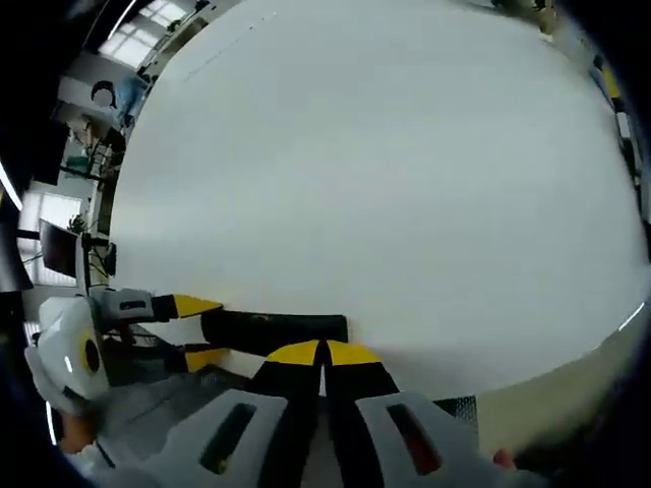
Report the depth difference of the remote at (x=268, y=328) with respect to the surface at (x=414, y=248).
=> The remote at (x=268, y=328) is farther by 2.7 cm.
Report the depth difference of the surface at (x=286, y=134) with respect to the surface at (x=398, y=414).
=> The surface at (x=286, y=134) is farther by 12.5 cm.
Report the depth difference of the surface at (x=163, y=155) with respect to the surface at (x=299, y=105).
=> The surface at (x=163, y=155) is farther by 11.5 cm.
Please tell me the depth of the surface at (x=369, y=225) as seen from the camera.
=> About 14.3 cm from the camera.
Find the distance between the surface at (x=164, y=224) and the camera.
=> 25.4 cm, roughly.
